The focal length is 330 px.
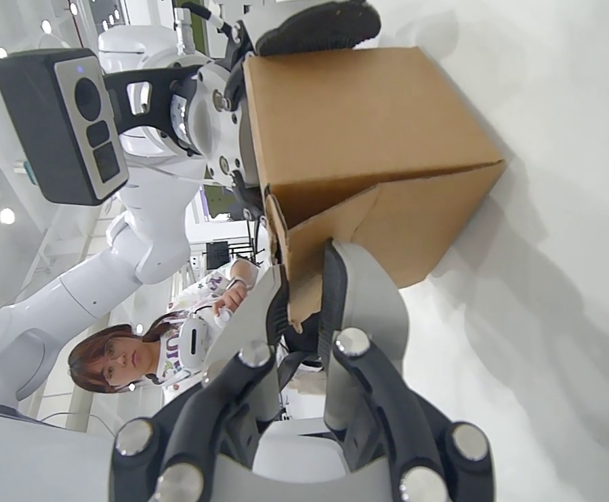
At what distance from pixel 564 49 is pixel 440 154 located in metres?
0.043

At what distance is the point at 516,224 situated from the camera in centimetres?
10.9

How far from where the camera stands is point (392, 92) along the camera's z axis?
4.84 inches

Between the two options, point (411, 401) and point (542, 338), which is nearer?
point (411, 401)

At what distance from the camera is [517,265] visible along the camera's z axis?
4.33 inches

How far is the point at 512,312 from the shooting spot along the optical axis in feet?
0.377

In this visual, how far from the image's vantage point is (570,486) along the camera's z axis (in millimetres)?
93

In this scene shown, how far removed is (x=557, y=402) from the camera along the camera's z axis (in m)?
0.097

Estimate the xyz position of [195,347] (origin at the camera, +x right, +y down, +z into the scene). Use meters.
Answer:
(-0.316, 0.275, 0.922)

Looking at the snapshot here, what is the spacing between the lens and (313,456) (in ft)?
1.479

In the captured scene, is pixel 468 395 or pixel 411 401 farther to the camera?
pixel 468 395

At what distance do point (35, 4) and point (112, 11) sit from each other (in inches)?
44.66

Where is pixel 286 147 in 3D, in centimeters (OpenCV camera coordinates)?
(-0.6, -3.5, 10.7)

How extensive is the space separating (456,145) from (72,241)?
6.675 metres

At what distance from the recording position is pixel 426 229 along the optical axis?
0.128 m

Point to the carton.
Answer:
(366, 139)

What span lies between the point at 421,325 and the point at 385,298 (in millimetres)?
112

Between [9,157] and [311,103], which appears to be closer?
[311,103]
